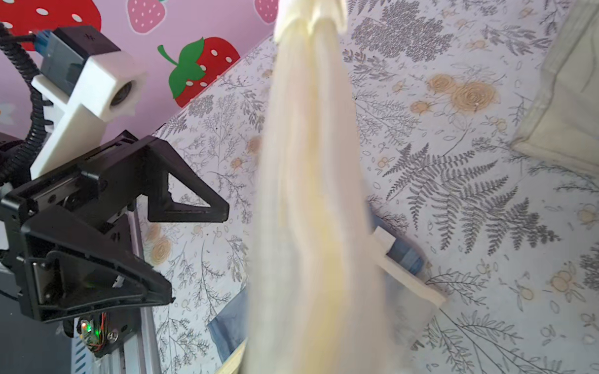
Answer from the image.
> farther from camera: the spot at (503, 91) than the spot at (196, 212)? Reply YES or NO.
YES
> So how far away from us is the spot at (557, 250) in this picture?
From where the picture was taken, the spot at (557, 250) is about 30.2 cm away.
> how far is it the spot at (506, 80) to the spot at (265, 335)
The segment joining the spot at (506, 80) and the spot at (265, 335) has a length of 40.4 cm.
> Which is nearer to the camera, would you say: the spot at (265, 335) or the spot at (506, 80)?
Comparing how far the spot at (265, 335) and the spot at (506, 80) are from the camera, the nearer is the spot at (265, 335).
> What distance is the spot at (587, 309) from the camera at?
The camera is separated from the spot at (587, 309) by 28.0 cm.
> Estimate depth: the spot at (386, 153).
The spot at (386, 153) lies at roughly 40.4 cm from the camera.
